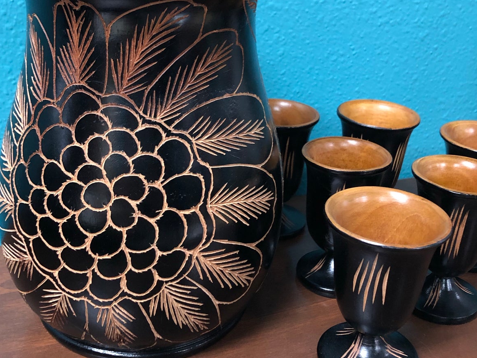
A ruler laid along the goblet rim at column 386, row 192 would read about 7.2 cm.
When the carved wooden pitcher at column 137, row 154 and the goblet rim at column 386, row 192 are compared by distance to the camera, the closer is the carved wooden pitcher.
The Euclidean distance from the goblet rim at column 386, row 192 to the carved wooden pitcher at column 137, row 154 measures 15.3 cm.
